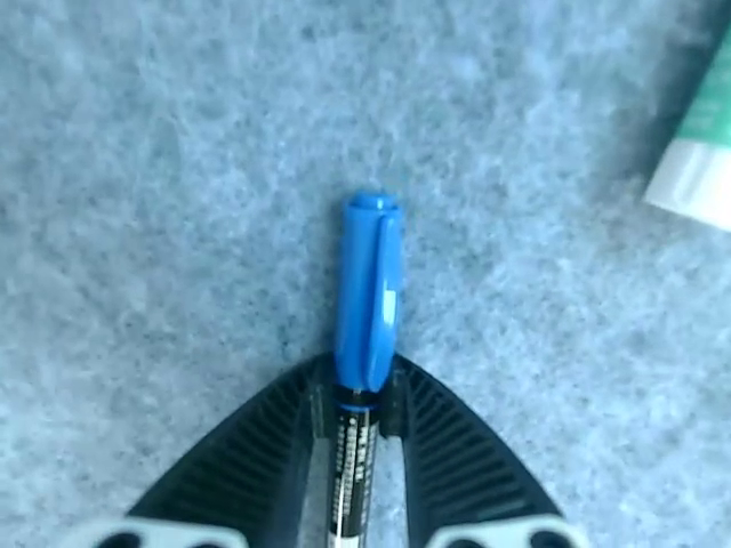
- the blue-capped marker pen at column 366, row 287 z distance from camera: 11.2 cm
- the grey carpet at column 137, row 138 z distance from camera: 11.6 cm
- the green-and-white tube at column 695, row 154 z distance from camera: 10.9 cm
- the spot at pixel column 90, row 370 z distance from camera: 14.0 cm
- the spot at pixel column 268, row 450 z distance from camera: 9.5 cm
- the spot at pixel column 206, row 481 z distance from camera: 8.7 cm
